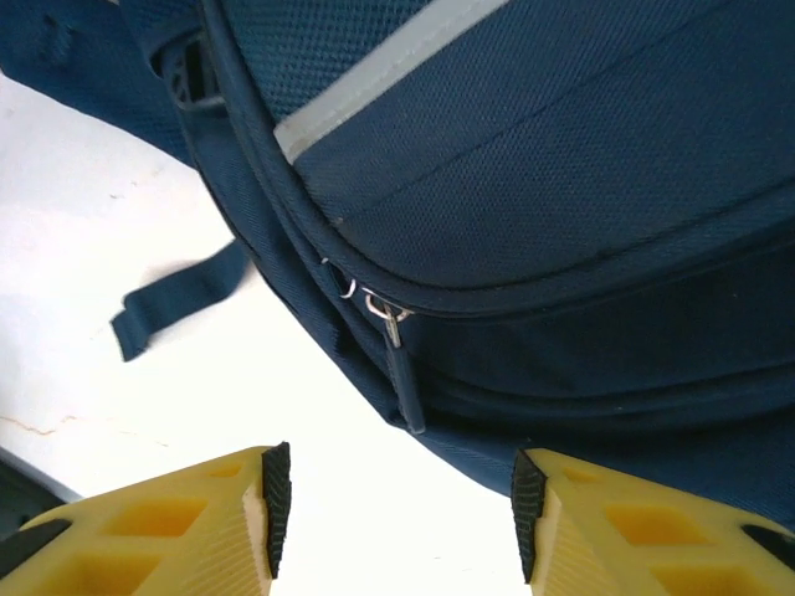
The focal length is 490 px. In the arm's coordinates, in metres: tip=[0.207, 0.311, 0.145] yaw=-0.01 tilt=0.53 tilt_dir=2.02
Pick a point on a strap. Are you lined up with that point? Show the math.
Strap: pixel (208, 282)
Spot straight below the gripper: (441, 418)
Error right in the picture ≈ -0.135 m
Error up in the picture ≈ 0.042 m
Picture right, in the arm's axes = (cos(yaw), sin(yaw)) = (cos(-0.01), sin(-0.01)) = (1.000, -0.010)
Picture up, in the arm's axes = (-sin(yaw), cos(yaw)) = (0.010, 1.000)
Move = error right × picture right + error up × picture up = -0.135 × (1.000, -0.010) + 0.042 × (0.010, 1.000) = (-0.135, 0.043) m
Target = tip + move = (0.207, 0.311) + (-0.135, 0.043) = (0.072, 0.354) m
Distance to move = √((-0.135)² + 0.043²) = 0.142 m
Lined up (within 0.02 m)? 0.142 ≥ 0.02, so no
